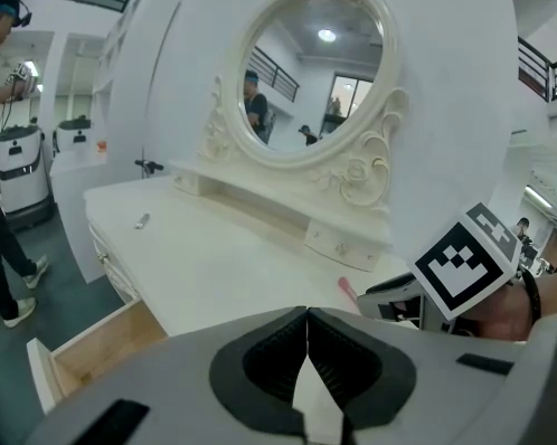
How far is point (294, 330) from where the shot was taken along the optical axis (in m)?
0.082

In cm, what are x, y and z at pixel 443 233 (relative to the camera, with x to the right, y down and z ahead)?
(12.6, 0.7, 9.3)

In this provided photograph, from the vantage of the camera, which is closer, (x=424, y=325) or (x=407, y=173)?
(x=424, y=325)

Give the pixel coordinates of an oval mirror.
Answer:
(314, 64)

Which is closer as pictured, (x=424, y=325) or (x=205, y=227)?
(x=424, y=325)

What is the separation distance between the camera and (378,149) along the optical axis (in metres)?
0.346

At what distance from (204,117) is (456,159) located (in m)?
0.852

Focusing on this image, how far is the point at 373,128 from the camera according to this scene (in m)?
0.334

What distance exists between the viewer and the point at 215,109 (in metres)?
0.541

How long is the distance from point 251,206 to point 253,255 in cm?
25.2

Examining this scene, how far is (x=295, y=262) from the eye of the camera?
1.078ft

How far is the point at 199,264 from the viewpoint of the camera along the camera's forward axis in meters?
0.275

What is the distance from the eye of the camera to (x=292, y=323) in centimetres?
8.1

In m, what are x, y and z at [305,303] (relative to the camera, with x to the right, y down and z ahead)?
(0.039, 0.124, 0.237)

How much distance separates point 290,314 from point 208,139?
0.662 metres

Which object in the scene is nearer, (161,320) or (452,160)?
(161,320)

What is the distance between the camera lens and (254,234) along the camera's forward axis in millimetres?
398

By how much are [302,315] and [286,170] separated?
0.440 m
